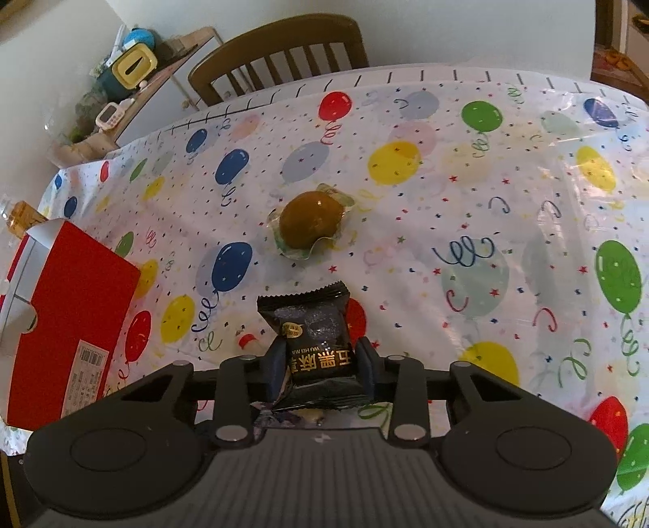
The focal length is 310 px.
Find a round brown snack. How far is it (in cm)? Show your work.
Position in the image: (312, 217)
Opposite edges: (280, 233), (339, 203)
Size in pixels = √((339 − 280)² + (233 − 203)²) = 66 px
Actual size ≈ 4.6 cm
Depth = focal length × actual size ÷ size in pixels = 310 × 4.6 ÷ 66 = 21.6 cm
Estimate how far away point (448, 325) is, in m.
0.162
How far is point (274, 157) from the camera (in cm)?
28.8
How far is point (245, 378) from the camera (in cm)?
8.4
